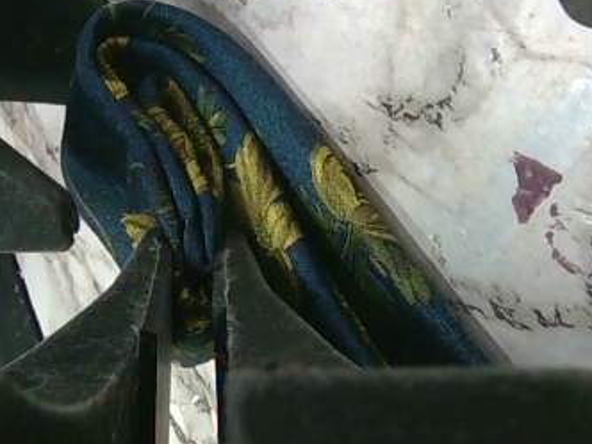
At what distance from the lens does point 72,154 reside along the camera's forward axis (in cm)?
15.5

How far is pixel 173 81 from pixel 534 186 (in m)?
0.081

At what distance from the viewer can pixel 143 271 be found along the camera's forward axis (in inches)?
4.52

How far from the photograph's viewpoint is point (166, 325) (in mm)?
118

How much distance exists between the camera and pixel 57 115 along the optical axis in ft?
0.803

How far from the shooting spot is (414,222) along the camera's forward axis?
0.388 feet

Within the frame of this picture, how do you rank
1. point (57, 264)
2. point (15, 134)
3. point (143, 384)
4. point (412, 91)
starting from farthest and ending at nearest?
1. point (15, 134)
2. point (57, 264)
3. point (412, 91)
4. point (143, 384)

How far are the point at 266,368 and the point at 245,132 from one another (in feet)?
0.224

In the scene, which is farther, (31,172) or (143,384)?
(31,172)

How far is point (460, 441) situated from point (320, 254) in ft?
0.311

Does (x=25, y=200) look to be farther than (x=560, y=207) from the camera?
Yes

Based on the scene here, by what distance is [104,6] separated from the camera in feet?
0.530

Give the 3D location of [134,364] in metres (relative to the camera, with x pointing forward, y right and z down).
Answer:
(0.083, -0.019, 0.017)

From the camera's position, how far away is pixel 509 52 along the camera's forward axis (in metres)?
0.100

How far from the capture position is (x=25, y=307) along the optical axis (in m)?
0.311

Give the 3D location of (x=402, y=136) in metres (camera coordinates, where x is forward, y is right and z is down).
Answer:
(0.118, 0.017, -0.014)

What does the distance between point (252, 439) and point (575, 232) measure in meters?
0.071

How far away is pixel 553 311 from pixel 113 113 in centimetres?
9.2

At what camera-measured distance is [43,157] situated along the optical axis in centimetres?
26.4

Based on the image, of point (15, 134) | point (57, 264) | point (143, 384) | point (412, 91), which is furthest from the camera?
point (15, 134)

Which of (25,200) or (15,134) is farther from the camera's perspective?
(15,134)

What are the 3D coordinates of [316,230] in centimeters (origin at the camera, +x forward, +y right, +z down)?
(12.7, 0.3, 0.1)
